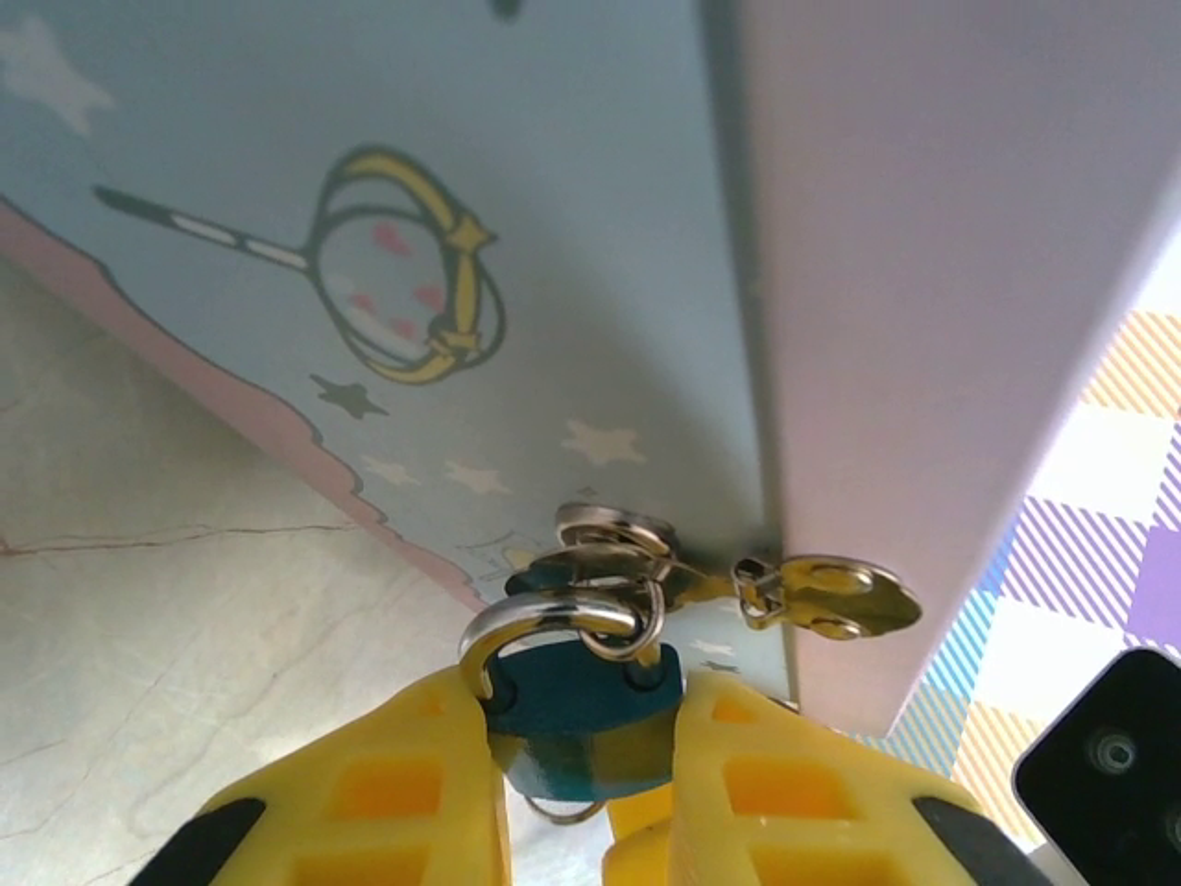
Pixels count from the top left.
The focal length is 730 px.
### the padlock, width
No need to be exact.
It's about 2 centimetres across.

